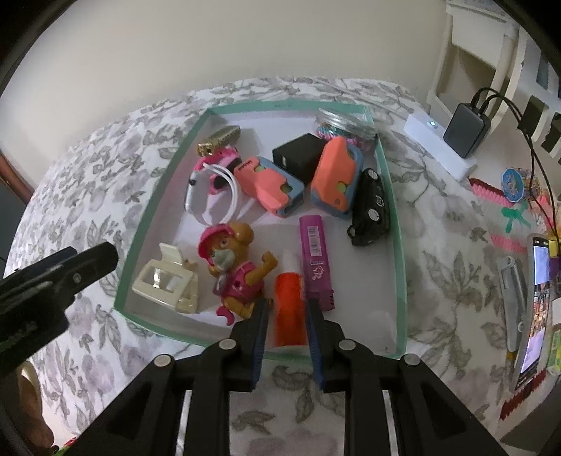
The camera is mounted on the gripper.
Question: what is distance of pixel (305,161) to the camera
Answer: Close to 18.7 centimetres.

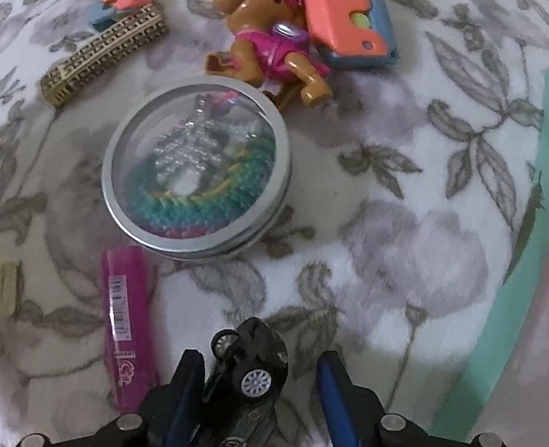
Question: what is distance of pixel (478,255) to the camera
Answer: Close to 12.9 centimetres.

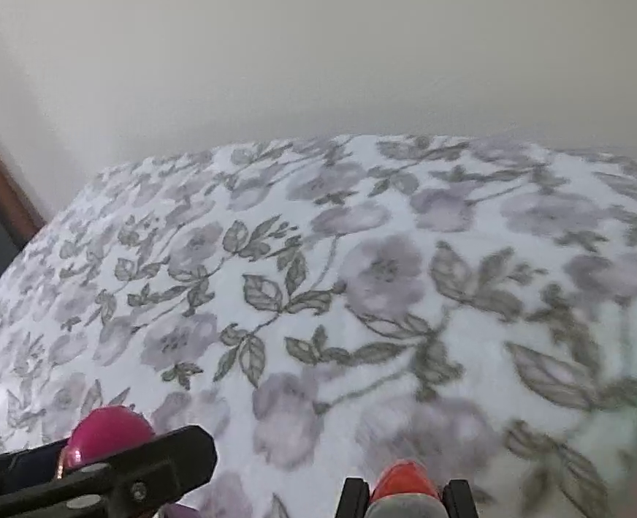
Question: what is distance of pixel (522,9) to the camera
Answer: Close to 32.8 centimetres.

